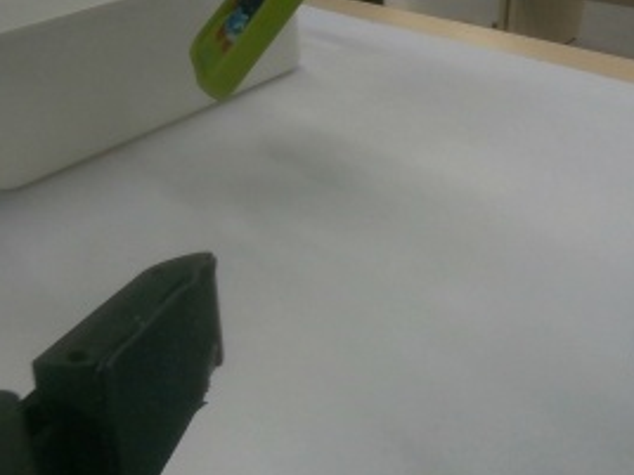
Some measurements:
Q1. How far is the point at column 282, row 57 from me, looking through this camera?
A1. Approximately 44.6 centimetres

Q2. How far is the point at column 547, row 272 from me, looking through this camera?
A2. Approximately 24.0 centimetres

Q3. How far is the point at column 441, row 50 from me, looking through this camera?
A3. Approximately 46.3 centimetres

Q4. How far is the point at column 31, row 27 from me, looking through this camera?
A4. Approximately 32.7 centimetres

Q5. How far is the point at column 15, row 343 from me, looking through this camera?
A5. Approximately 26.3 centimetres

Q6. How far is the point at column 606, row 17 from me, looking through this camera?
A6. Approximately 208.3 centimetres

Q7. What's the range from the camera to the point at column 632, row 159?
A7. Approximately 29.8 centimetres

